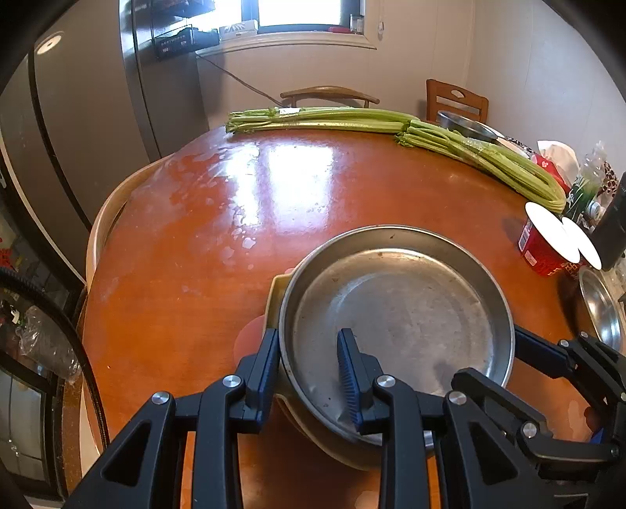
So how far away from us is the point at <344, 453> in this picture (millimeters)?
Close to 92 mm.
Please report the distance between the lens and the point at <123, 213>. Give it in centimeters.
Roughly 26.8 cm.
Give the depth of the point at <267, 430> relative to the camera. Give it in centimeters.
It's 12.7 cm away.
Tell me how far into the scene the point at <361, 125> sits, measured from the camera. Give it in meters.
Close to 0.414 m.
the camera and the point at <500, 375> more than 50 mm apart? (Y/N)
Y
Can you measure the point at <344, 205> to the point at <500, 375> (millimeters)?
227 mm
